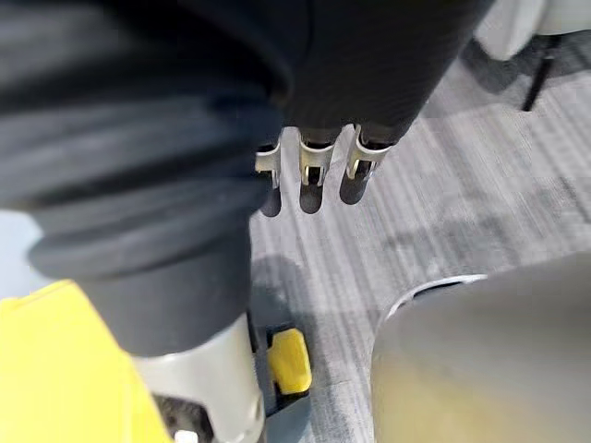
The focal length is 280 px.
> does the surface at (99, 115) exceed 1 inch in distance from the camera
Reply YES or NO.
YES.
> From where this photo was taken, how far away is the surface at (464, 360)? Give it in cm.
Roughly 13.3 centimetres.
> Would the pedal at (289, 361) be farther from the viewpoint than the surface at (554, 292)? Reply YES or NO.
YES.
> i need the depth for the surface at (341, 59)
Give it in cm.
That's 5.4 centimetres.
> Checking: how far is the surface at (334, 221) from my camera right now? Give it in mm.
About 626 millimetres.
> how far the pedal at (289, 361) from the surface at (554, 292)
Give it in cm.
The distance is about 48.4 centimetres.
